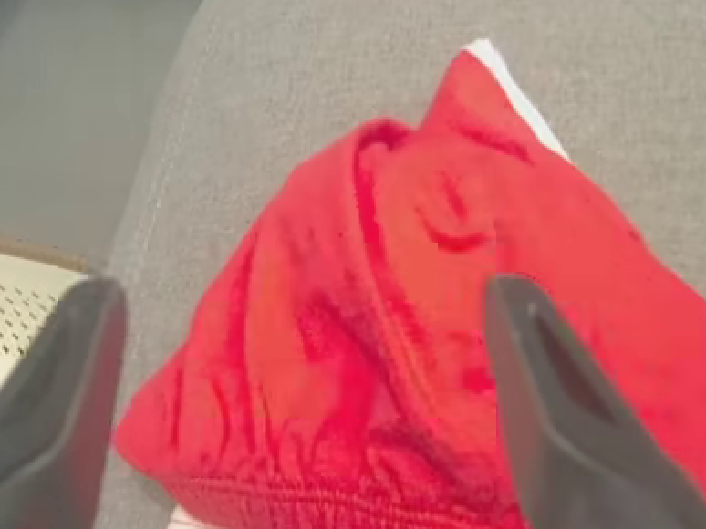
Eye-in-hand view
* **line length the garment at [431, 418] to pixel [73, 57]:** 72.6cm
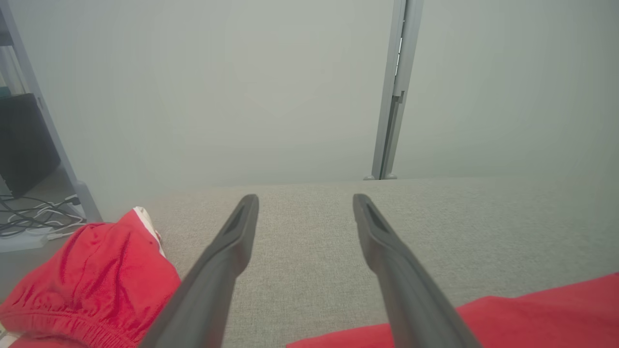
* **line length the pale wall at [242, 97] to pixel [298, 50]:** 19.8cm
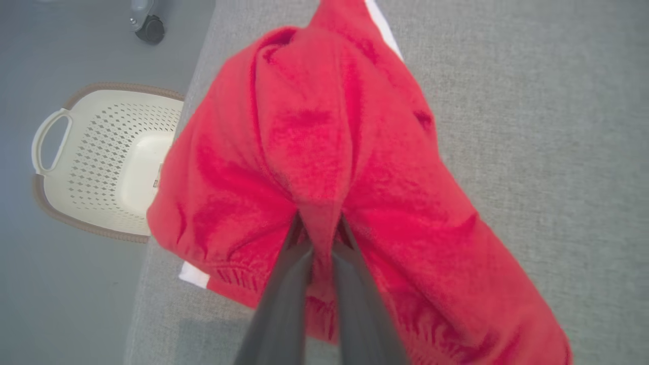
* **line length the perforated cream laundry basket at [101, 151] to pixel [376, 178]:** 59.8cm
